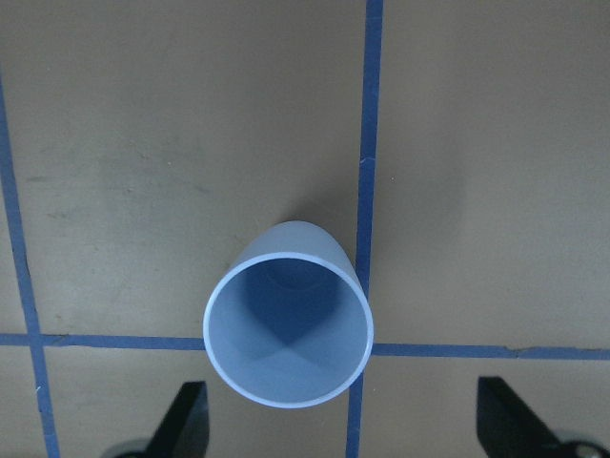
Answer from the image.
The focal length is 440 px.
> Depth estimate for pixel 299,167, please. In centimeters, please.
I'd say 28.3 centimeters.
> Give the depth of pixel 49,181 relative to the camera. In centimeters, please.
Around 28.9 centimeters.
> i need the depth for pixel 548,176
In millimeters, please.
I'd say 281 millimeters.
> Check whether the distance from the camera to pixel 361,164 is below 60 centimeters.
yes
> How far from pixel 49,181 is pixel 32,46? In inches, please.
Estimated: 3.3 inches.
